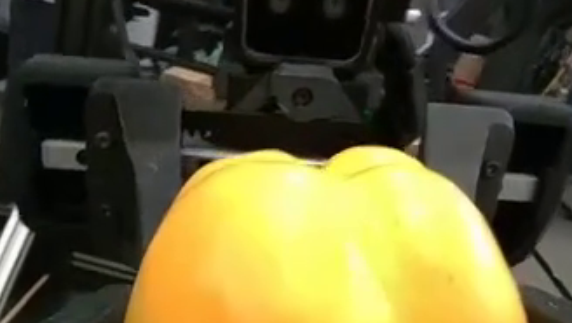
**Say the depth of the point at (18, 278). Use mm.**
Depth: 514 mm.

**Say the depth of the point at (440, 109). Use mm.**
Depth: 186 mm.

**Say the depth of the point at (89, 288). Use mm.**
Depth: 531 mm.

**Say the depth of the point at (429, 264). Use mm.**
Depth: 87 mm.

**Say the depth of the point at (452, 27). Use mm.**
Depth: 376 mm.

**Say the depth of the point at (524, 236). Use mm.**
Depth: 205 mm.

